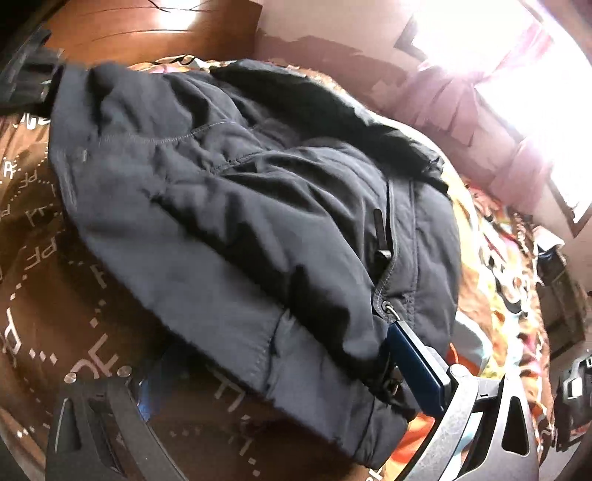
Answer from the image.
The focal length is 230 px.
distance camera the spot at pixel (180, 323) 81 millimeters
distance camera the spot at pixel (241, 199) 114 millimeters
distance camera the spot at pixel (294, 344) 97 millimeters
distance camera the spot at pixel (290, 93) 275 millimeters
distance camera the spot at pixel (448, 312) 151 millimeters
